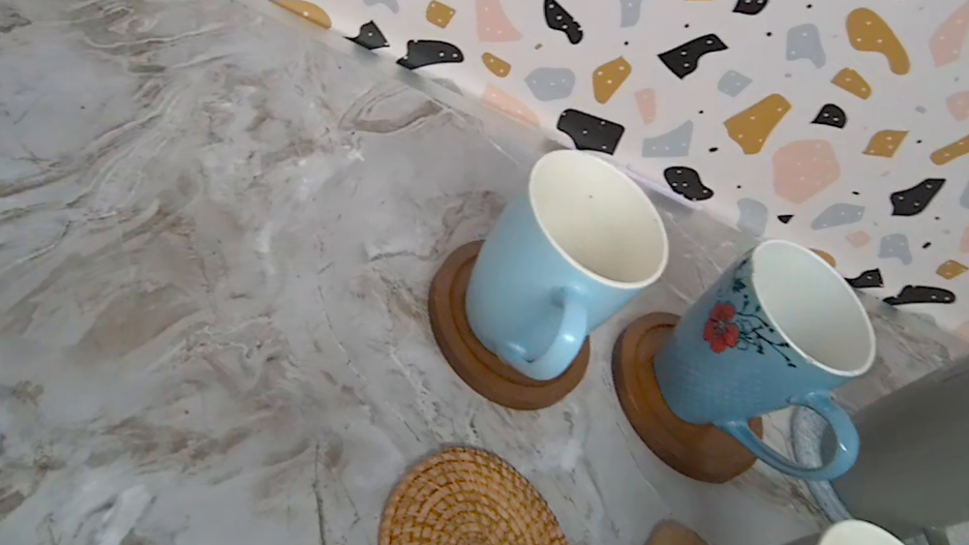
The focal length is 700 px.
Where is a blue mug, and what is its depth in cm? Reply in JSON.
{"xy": [776, 336], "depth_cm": 36.3}
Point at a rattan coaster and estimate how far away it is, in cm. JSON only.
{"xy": [473, 543], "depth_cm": 35.3}
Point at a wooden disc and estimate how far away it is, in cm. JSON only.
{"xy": [479, 366], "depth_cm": 40.8}
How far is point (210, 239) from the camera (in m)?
0.40
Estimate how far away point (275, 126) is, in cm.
46.7
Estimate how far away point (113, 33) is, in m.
0.46
